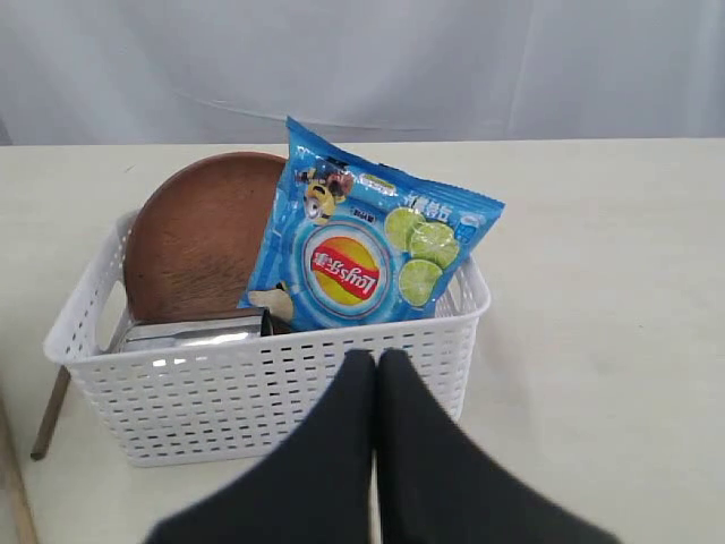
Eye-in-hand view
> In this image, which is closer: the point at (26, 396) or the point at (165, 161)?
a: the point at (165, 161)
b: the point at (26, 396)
b: the point at (26, 396)
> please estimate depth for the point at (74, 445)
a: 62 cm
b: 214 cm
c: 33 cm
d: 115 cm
c: 33 cm
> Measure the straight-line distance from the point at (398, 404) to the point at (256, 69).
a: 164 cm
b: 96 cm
b: 96 cm
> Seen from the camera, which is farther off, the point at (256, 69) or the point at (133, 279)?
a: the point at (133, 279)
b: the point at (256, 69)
b: the point at (256, 69)
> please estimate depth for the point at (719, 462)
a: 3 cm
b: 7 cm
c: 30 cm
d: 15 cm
c: 30 cm
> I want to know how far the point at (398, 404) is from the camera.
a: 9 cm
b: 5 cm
a: 9 cm
